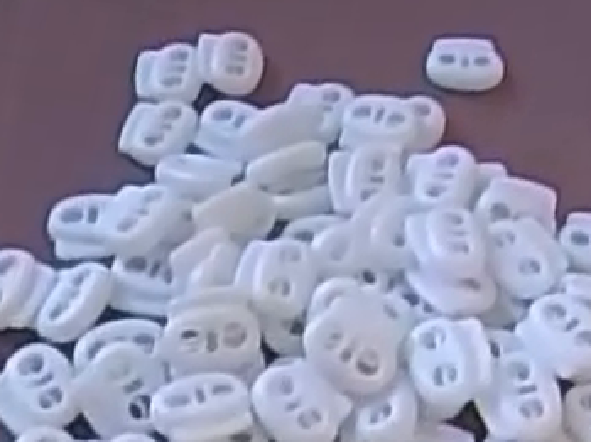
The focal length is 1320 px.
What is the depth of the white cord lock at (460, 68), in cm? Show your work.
Edge pixels: (424, 65), (505, 65)
True span ≈ 2.4 cm
Span in pixels = 505 - 424 = 81 px
Distance = focal length * true span / span in pixels = 1320 * 2.4 / 81 = 39.1 cm
